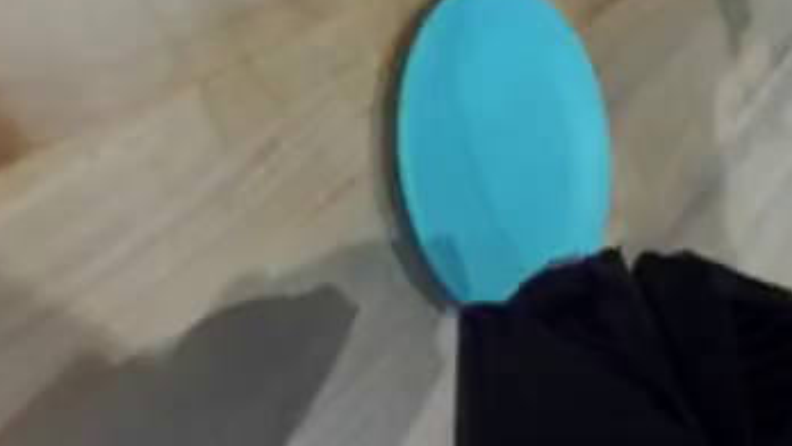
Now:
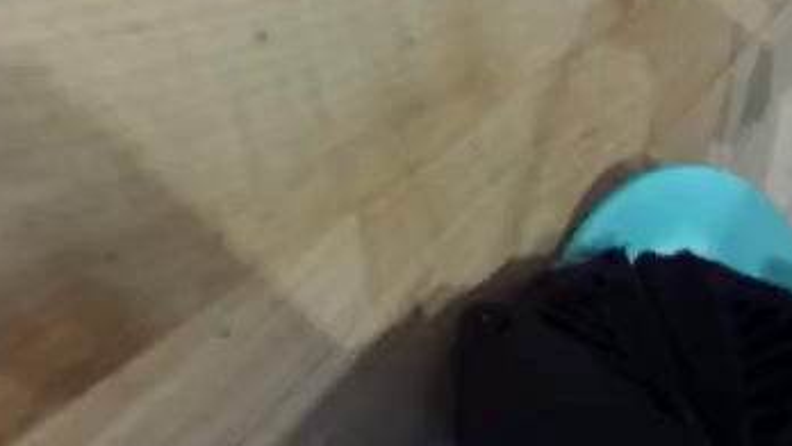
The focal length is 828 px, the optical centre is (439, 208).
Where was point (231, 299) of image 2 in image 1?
[93, 132]
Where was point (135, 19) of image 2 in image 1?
out of view
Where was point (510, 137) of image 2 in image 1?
[348, 44]
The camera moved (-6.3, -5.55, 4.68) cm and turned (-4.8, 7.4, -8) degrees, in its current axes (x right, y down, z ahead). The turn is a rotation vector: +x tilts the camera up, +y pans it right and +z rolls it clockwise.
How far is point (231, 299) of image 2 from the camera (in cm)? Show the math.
Match in image 1: (93, 132)
Lens distortion: small
Corrected for the turn = (93, 132) rotated by (4.8, -7.4, 8) degrees = (-26, -5)
Disparity in y = -5 − 299 = -304 px
Pixels from centre = -5 − 208 = -213 px
Depth = (focal length × move down − pixels from centre × move ahead) / disparity = (828 × (-5.55) − (-213) × 4.68) / (-304) = (-4595.4 − (-996.84)) / (-304) = -3598.56 / (-304) = 11.8 cm
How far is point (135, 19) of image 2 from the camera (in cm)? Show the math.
Match in image 1: out of view, so can't triangulate
Depth ≈ 10.1 cm
